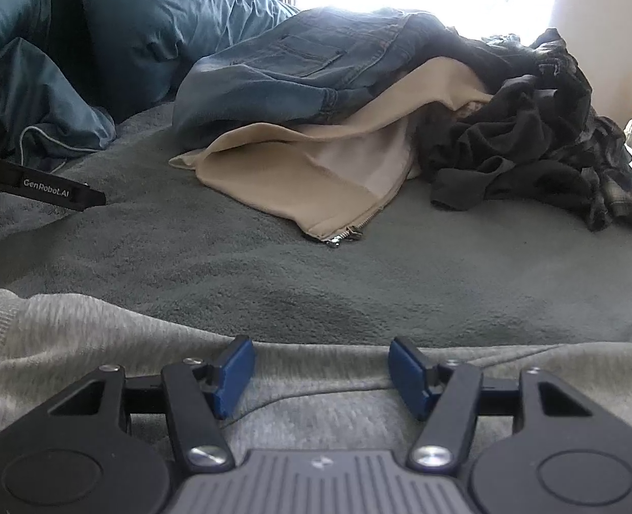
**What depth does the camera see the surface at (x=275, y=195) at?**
29.7 centimeters

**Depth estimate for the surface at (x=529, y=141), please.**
35.3 centimeters

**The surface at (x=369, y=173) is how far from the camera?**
34.3 centimeters

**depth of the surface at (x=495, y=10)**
214.6 centimeters

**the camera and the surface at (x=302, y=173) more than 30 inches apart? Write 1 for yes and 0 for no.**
0

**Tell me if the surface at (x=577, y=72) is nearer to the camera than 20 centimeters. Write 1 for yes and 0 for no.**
0

